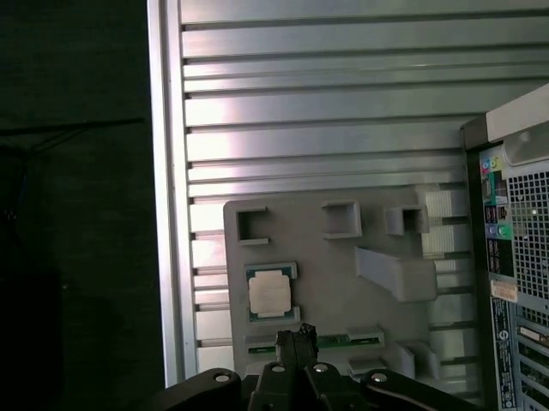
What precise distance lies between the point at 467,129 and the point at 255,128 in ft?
0.759

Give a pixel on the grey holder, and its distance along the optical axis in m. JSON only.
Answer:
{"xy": [396, 276], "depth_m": 0.240}

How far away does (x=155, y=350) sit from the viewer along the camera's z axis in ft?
3.903

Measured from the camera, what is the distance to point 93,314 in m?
1.194

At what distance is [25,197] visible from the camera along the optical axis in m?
1.208

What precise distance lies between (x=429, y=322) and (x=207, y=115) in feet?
1.127

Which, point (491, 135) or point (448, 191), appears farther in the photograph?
point (448, 191)

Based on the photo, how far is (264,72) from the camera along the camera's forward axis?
387mm

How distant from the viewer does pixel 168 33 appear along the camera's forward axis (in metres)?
0.389

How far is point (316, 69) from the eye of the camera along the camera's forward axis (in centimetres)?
38.7

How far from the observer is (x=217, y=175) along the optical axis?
0.383 metres

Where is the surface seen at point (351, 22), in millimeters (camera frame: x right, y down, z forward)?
(90, -217, 389)

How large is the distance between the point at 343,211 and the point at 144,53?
3.809ft

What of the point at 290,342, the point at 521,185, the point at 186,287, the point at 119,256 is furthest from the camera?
the point at 119,256

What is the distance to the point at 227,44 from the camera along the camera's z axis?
1.269ft

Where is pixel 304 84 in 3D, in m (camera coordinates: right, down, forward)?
(0.036, -0.144, 0.387)

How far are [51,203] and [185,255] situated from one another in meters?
1.089

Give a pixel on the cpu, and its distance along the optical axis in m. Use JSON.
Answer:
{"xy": [270, 293], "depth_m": 0.357}

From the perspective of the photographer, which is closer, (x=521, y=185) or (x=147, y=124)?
(x=521, y=185)
